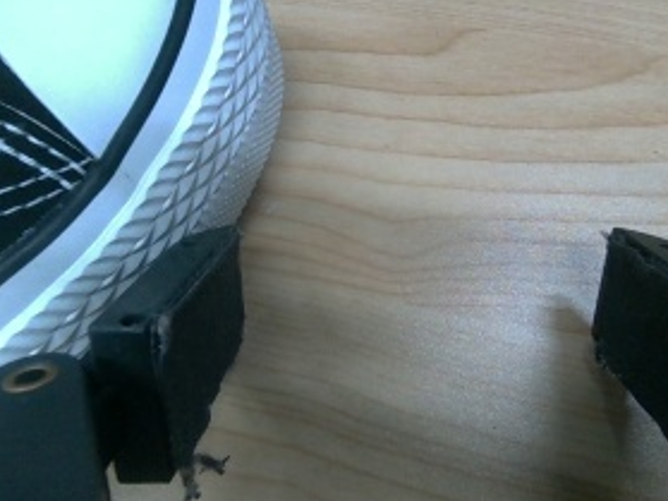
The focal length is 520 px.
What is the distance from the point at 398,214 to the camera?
0.385 ft

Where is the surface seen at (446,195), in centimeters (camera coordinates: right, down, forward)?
(2.6, -1.3, 11.9)

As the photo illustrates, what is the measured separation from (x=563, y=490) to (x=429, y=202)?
0.063 m

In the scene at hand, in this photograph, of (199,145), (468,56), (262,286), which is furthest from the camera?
(468,56)

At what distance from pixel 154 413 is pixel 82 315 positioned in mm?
27

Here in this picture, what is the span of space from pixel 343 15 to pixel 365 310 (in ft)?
0.297

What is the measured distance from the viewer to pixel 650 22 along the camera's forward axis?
0.465 ft

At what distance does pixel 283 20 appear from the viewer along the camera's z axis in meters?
0.150

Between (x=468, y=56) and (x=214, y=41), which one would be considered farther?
(x=468, y=56)

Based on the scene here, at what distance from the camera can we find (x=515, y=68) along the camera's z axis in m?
0.136

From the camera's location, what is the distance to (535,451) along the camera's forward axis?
93 millimetres

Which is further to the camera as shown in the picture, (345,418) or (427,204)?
(427,204)

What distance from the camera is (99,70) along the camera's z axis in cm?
8.5

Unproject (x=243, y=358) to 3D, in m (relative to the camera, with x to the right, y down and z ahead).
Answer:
(-0.018, 0.021, 0.104)

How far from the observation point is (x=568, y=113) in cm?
12.8

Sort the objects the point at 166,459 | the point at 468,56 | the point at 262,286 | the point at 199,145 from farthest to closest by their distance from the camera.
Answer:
the point at 468,56 > the point at 262,286 > the point at 199,145 > the point at 166,459

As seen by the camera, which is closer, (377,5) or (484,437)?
(484,437)

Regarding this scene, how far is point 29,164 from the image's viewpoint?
78 mm

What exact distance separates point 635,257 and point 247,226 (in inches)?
3.06

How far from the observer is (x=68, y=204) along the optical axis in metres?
0.080

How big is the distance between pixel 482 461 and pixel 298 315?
1.76 inches

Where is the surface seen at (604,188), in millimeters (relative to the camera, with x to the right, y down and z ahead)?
(63, -15, 117)

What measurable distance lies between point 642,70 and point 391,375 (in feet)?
0.352
